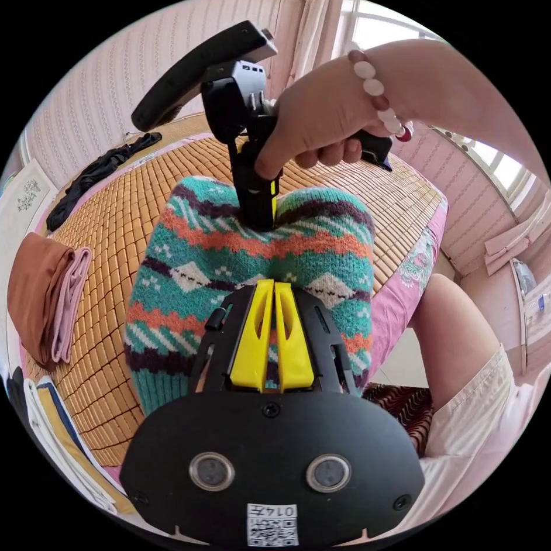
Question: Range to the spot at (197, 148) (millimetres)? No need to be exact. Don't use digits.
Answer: five hundred twenty-two millimetres

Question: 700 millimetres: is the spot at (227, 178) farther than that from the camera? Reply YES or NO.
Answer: NO

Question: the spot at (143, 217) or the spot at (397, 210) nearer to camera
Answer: the spot at (143, 217)

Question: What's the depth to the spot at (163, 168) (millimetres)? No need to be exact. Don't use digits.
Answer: four hundred forty-three millimetres

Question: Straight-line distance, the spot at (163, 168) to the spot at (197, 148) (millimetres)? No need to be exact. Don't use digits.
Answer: one hundred eighty-one millimetres

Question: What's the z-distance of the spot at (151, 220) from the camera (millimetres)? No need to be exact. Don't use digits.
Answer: three hundred eighteen millimetres

